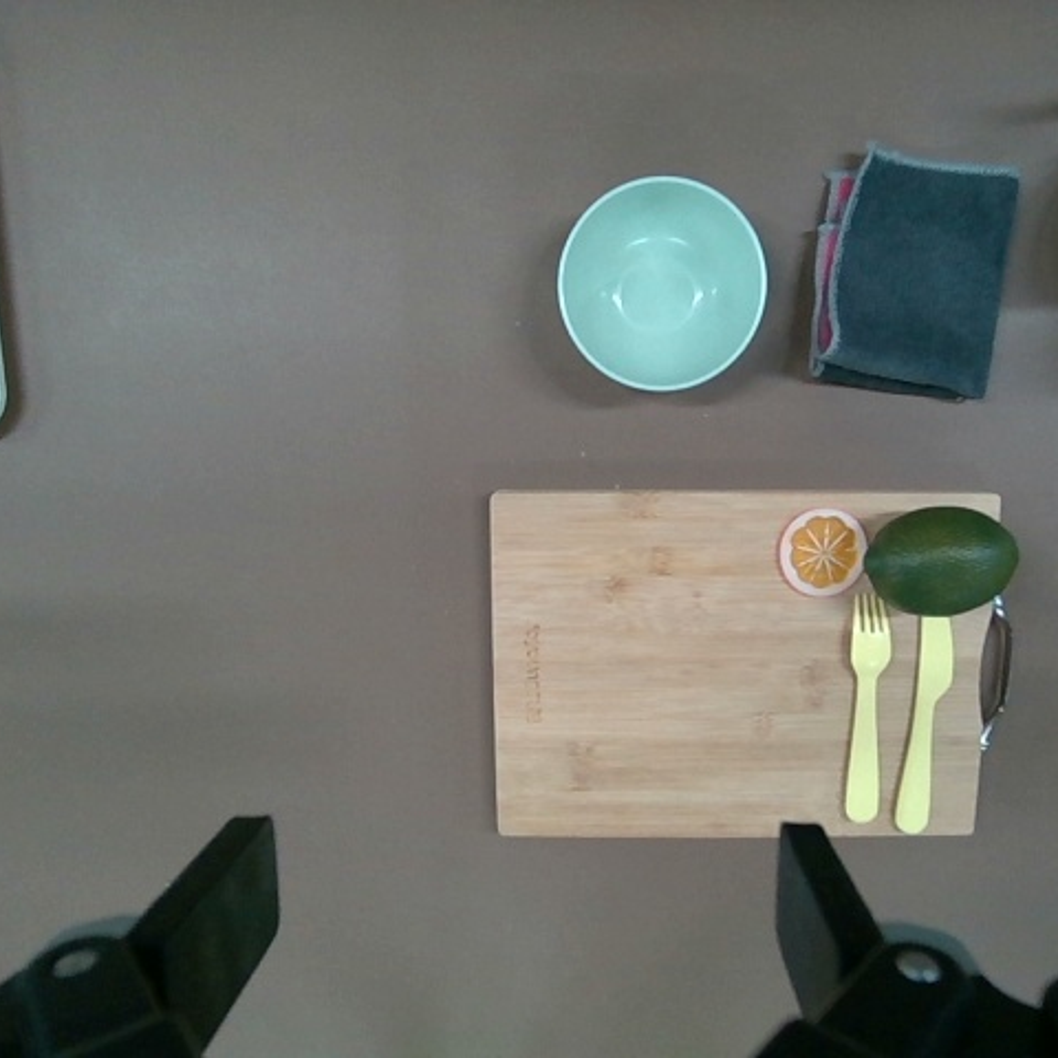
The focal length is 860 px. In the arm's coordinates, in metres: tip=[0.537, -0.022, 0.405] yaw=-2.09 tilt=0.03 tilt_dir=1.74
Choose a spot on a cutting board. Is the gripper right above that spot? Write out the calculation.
Cutting board: at (653, 662)
Spot straight below the gripper: (581, 543)
Offset right in the image ≈ 0.047 m
Offset up in the image ≈ -0.079 m
Image right, in the arm's axes = (cos(yaw), sin(yaw)) = (cos(-2.09), sin(-2.09)) = (-0.496, -0.868)
Image up, in the arm's axes = (-sin(yaw), cos(yaw)) = (0.868, -0.496)
Move = offset right × image right + offset up × image up = 0.047 × (-0.496, -0.868) + (-0.079) × (0.868, -0.496) = (-0.092, -0.002) m
Target = tip + move = (0.537, -0.022) + (-0.092, -0.002) = (0.445, -0.024) m
Distance to move = √((-0.092)² + (-0.002)²) = 0.092 m
Lined up (within 0.02 m)? 0.092 ≥ 0.02, so no
